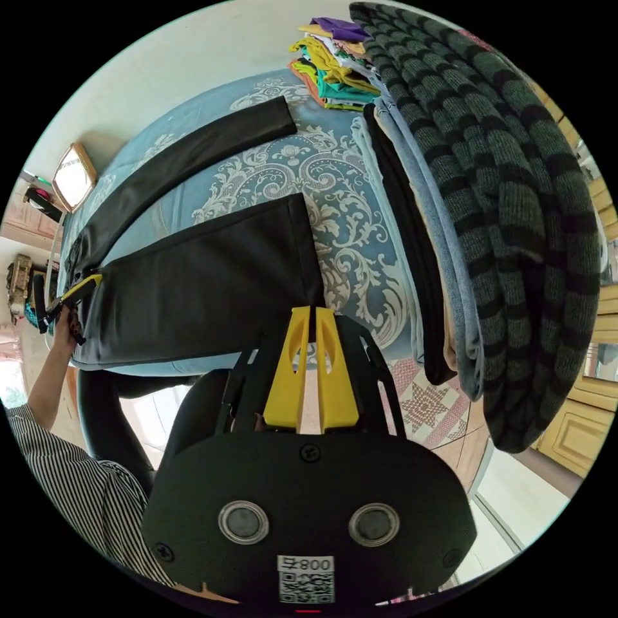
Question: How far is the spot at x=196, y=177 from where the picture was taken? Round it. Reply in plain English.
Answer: I'd estimate 22 cm.

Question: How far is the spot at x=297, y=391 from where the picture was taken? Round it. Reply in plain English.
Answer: I'd estimate 7 cm.

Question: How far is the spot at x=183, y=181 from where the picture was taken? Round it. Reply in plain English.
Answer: I'd estimate 22 cm.

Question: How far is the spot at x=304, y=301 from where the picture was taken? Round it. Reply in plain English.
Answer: I'd estimate 18 cm.

